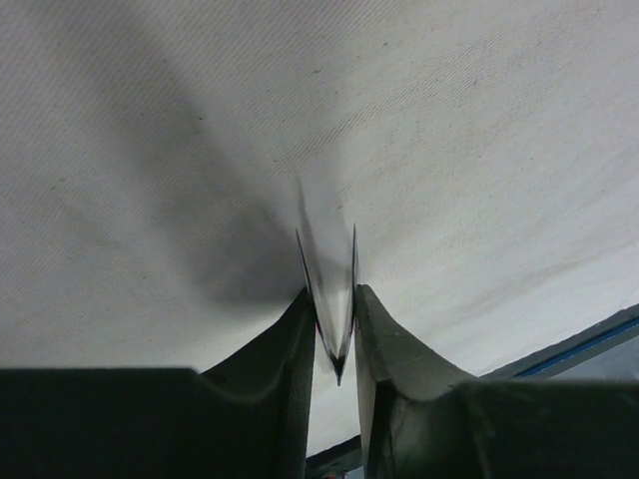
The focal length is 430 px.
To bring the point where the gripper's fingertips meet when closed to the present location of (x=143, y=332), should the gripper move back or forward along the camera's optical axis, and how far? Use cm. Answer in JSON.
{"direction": "back", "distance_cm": 1.9}

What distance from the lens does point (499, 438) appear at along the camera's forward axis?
0.03 meters

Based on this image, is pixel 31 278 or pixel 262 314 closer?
pixel 31 278

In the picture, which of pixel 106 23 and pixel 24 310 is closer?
pixel 106 23

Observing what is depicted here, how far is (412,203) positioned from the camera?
0.13m

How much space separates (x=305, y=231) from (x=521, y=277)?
0.13 m

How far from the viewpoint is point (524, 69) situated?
0.10 meters

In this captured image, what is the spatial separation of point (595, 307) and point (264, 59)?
302 millimetres

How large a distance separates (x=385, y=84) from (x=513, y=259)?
123mm

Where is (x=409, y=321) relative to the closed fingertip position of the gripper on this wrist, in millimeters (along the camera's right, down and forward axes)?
(36, 18, 46)

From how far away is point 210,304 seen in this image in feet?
0.43

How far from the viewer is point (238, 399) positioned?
43 mm

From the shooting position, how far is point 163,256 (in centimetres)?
10.9

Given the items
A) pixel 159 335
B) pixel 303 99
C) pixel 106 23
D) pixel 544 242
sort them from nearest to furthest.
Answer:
pixel 106 23
pixel 303 99
pixel 159 335
pixel 544 242

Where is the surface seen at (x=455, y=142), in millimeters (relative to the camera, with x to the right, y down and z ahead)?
(37, -26, 114)

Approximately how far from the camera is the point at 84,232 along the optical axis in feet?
0.31

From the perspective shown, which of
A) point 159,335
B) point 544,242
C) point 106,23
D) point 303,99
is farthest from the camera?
point 544,242

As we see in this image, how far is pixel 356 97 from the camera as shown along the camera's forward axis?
9.2cm

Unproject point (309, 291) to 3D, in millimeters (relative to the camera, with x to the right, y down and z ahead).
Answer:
(-3, 16, 136)

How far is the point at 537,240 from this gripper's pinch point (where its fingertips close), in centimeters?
9.3

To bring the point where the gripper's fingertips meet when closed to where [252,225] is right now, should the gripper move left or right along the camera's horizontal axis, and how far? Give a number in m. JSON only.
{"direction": "left", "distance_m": 0.022}

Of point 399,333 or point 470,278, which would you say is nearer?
point 399,333

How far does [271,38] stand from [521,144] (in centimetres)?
8.4

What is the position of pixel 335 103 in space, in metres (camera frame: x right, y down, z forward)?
(0.004, -0.029, 0.092)

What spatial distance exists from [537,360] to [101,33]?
38.1cm

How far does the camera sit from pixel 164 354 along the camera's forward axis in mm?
143

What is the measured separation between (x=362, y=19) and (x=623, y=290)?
0.962ft
